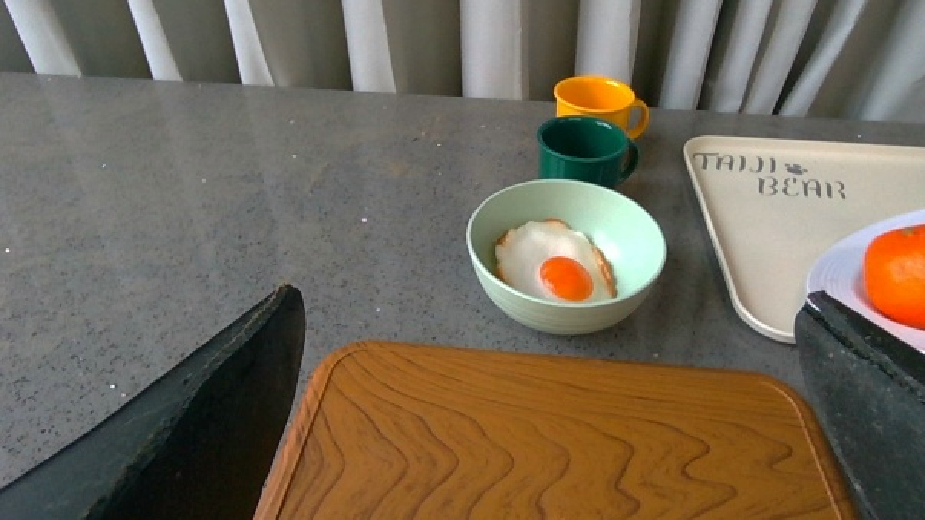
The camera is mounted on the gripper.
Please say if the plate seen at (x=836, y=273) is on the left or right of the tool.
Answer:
right
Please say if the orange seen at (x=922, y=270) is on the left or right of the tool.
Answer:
right
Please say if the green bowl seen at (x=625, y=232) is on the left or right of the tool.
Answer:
right
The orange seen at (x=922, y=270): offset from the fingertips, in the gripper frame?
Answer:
26.8 cm right, 17.4 cm down and 22.7 cm forward
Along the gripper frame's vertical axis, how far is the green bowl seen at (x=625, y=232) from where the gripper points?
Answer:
18.2 cm down
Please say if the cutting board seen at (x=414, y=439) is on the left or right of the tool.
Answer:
left
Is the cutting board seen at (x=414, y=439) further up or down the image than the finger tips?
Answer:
down
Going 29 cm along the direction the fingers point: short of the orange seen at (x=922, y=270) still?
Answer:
no
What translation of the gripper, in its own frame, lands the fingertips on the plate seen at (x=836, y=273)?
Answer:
25.1 cm right, 21.9 cm down and 28.0 cm forward
